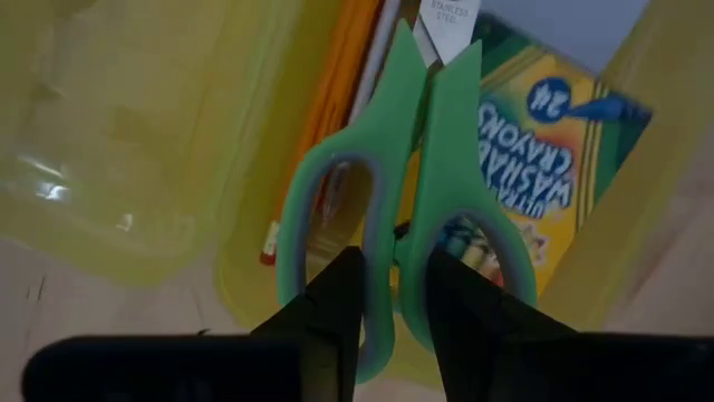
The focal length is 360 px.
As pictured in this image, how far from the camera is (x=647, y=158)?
0.157 m

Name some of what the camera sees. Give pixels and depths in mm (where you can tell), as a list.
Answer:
- green-handled scissors (407,191)
- yellow-green crayon box (536,168): 134 mm
- thin orange pencils (334,106): 136 mm

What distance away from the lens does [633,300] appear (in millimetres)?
183

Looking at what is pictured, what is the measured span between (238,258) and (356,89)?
0.285 ft

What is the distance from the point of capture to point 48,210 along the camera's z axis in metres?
0.156

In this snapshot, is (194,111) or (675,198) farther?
(675,198)

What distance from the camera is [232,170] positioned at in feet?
0.501

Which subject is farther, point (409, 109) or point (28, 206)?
point (28, 206)

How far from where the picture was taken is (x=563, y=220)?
139mm

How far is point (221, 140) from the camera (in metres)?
0.153

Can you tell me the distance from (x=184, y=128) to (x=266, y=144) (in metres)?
0.038

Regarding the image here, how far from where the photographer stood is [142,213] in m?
0.158

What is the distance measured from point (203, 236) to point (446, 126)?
0.379 ft

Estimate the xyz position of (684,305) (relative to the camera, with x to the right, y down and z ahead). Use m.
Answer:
(0.168, 0.052, 0.185)

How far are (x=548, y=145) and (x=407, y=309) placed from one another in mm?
85

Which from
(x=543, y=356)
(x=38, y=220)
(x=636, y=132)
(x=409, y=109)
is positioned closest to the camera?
(x=543, y=356)

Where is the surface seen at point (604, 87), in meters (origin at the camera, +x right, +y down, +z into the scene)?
(0.091, -0.043, 0.133)

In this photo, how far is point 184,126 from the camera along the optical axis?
0.152 metres
